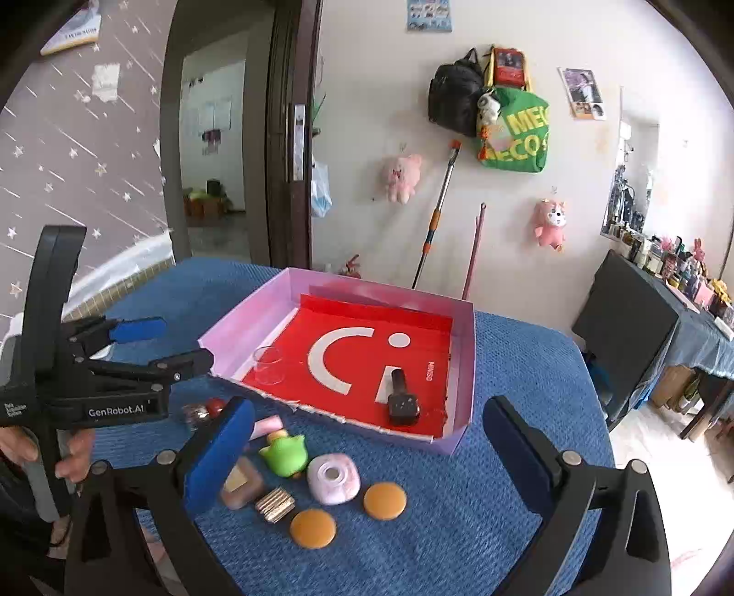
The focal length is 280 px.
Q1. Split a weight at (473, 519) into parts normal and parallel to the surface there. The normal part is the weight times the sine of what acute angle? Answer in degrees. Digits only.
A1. 90

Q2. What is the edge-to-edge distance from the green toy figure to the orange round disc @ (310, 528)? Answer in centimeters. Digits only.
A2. 4.0

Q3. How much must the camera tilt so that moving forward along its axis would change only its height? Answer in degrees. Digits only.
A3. 59

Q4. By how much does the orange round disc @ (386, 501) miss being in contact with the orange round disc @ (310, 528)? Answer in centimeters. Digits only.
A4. 3.1

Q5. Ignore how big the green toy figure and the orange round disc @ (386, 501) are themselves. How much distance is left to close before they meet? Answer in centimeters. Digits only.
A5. 6.3

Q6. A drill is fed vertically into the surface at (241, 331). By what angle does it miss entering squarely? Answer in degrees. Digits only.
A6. 85

